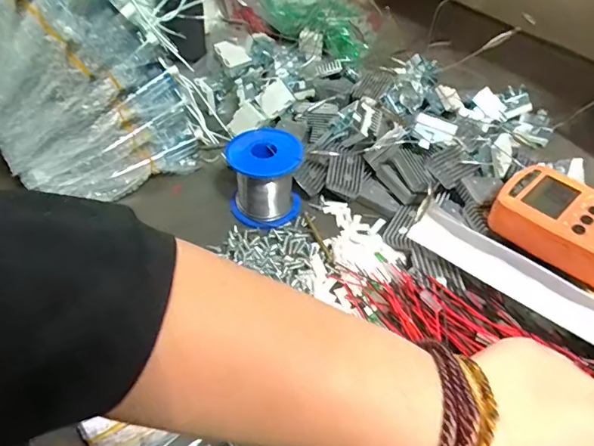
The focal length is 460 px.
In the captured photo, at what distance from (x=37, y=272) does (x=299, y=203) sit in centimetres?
28.2

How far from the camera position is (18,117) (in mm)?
363

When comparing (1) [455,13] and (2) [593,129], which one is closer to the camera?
(2) [593,129]

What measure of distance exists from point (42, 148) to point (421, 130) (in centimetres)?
32.7

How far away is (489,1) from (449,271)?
54.6 cm

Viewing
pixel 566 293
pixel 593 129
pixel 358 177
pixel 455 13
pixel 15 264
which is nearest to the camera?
pixel 15 264

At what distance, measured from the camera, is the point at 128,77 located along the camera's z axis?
390mm

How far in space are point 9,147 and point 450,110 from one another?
44.2cm

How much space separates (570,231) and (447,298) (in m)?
0.10

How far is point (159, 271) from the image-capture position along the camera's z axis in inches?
7.74

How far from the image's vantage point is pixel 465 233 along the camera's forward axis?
0.36 meters

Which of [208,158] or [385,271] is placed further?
[208,158]

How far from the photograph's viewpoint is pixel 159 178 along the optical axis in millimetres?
446

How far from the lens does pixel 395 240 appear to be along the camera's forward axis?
0.40 metres

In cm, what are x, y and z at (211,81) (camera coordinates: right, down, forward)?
(-10.1, -16.7, 54.6)

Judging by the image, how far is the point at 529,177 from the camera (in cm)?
37.1

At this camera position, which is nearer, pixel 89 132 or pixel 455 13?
pixel 89 132

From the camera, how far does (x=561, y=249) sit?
0.33 metres

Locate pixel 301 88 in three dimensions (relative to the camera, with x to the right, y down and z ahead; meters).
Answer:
(0.005, -0.154, 0.529)

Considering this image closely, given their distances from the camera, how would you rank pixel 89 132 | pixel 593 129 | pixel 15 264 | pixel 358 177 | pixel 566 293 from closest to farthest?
pixel 15 264, pixel 566 293, pixel 89 132, pixel 358 177, pixel 593 129

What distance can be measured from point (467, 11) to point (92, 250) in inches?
24.55

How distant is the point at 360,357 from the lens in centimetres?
19.7

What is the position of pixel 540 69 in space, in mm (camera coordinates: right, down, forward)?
(368, -231, 700)
